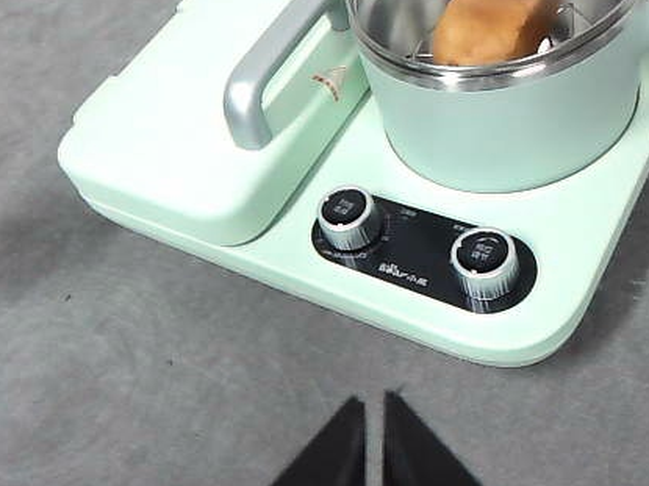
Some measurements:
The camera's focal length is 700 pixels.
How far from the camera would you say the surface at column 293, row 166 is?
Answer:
42.8cm
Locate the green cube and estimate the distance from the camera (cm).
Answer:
not in frame
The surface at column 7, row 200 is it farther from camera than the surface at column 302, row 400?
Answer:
yep
